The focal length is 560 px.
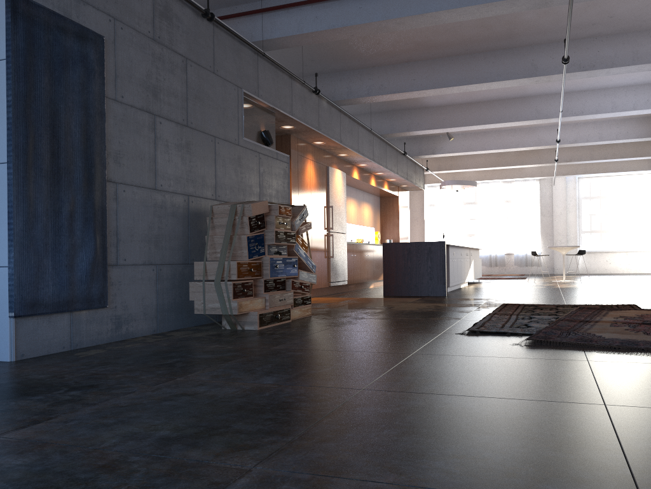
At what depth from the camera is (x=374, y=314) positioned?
6.73 metres

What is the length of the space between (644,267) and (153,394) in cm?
2208

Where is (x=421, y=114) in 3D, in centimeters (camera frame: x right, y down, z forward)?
(157, -311, 1235)

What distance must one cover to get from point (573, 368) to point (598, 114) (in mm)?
9445

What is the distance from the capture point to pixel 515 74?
891 centimetres

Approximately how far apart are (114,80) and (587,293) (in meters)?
8.26

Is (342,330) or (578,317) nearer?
(342,330)

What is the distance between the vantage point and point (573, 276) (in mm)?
19441

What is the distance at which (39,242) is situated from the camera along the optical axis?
397 cm

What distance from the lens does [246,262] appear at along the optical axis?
214 inches

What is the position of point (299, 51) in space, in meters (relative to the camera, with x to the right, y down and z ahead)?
(-0.80, -3.25, 8.91)

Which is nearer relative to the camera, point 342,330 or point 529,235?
point 342,330

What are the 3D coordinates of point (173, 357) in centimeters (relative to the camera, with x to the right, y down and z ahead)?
(-120, 69, 385)

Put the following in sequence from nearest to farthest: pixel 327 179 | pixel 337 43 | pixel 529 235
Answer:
pixel 337 43 → pixel 327 179 → pixel 529 235

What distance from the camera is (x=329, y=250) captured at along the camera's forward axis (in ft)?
34.9

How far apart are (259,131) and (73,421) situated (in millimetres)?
5561

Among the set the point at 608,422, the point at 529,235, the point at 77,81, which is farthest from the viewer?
the point at 529,235

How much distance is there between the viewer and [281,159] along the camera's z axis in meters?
7.74

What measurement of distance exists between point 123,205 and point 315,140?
5.24 metres

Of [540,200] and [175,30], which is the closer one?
[175,30]

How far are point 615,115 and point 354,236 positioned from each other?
654 centimetres

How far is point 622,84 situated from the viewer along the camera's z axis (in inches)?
429

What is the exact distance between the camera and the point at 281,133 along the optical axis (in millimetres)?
9079
